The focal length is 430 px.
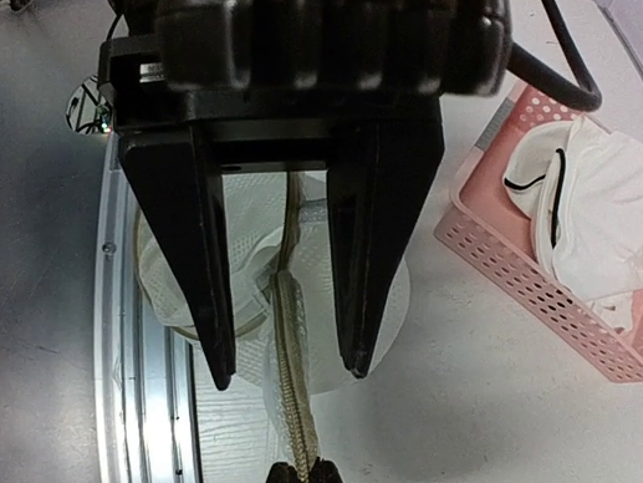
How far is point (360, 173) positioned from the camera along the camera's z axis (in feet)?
0.384

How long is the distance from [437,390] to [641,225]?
11.18 inches

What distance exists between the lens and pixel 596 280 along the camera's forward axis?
366 mm

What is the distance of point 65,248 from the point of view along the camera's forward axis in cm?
36.5

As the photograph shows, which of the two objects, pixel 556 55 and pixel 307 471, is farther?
pixel 556 55

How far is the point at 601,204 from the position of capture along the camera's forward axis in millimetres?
369

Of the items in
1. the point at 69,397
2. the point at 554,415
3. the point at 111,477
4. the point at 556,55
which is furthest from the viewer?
the point at 556,55

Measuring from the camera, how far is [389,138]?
10.8cm

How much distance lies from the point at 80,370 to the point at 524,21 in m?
0.733

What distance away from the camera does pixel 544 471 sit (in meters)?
0.335

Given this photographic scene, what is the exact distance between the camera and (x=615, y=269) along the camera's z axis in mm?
380

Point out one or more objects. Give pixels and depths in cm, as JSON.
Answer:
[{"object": "bra", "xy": [591, 208], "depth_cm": 36.9}, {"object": "pink basket", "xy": [560, 308], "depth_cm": 34.1}]

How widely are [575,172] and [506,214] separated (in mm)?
87

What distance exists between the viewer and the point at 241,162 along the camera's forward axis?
14.0 centimetres

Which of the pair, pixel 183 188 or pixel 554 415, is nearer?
pixel 183 188

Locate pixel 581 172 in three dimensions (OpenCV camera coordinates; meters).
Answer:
(0.255, -0.070, 0.364)

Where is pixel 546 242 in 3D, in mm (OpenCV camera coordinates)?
(209, -1, 360)

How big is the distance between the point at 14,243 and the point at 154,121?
1.235 ft
